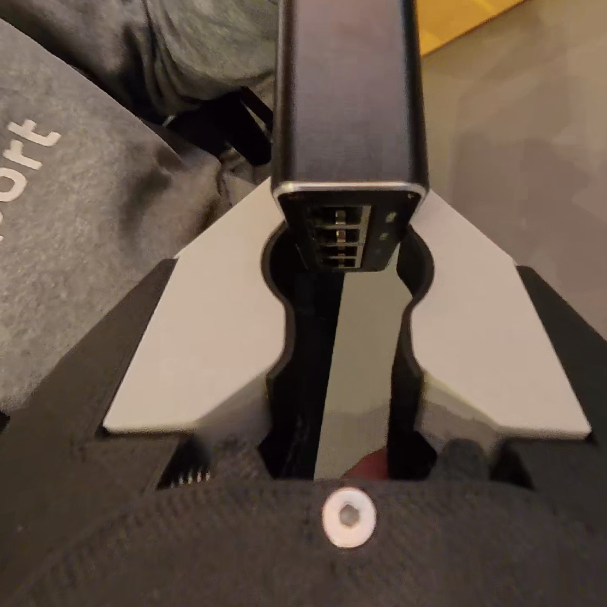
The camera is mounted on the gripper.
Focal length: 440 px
Prompt: What's the z-distance of the black switch at x=348, y=55 from the camera? Answer in cm.
Response: 7.2cm.

Prompt: Which is the far one, the spot at pixel x=199, y=243 or the spot at pixel x=32, y=183?
Response: The spot at pixel x=32, y=183.

Prompt: What is the distance between the camera and the spot at pixel x=573, y=551? Answer in cm.
Response: 5.1cm.

Prompt: From this vantage point, how far off is the spot at pixel x=393, y=0? Answer in cm.
Response: 7.2cm.

